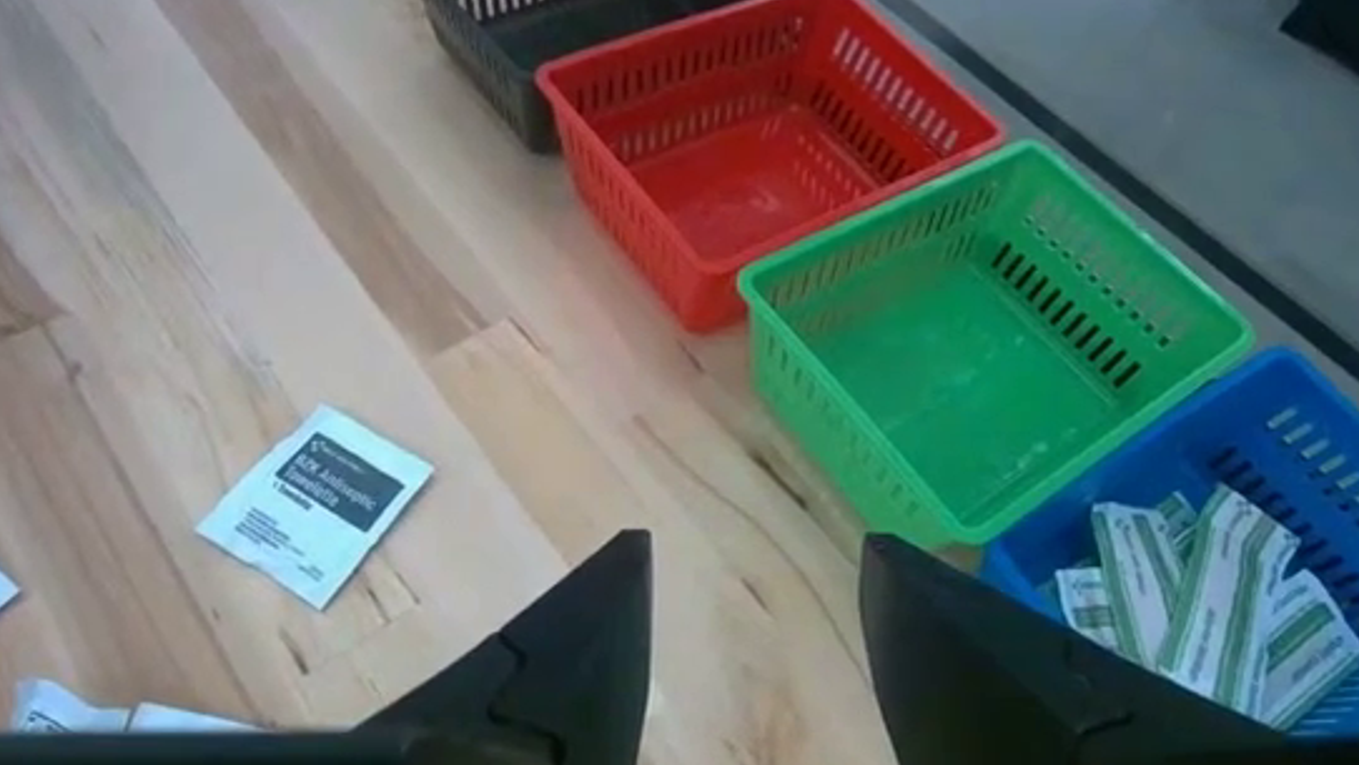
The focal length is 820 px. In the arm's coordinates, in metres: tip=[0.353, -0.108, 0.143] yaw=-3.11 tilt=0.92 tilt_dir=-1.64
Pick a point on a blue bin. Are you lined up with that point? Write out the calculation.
Blue bin: at (1282, 510)
Where the gripper would land if it went straight down: (650, 762)
Offset right in the picture ≈ 0.230 m
Offset up in the picture ≈ 0.088 m
Picture right, in the arm's axes = (cos(yaw), sin(yaw)) = (cos(-3.11), sin(-3.11)) = (-1.000, -0.032)
Picture up, in the arm's axes = (-sin(yaw), cos(yaw)) = (0.032, -1.000)
Move = offset right × picture right + offset up × picture up = 0.230 × (-1.000, -0.032) + 0.088 × (0.032, -1.000) = (-0.227, -0.095) m
Target = tip + move = (0.353, -0.108) + (-0.227, -0.095) = (0.126, -0.203) m
Length of the move = √((-0.227)² + (-0.095)²) = 0.246 m
Lined up (within 0.02 m)? 0.246 ≥ 0.02, so no
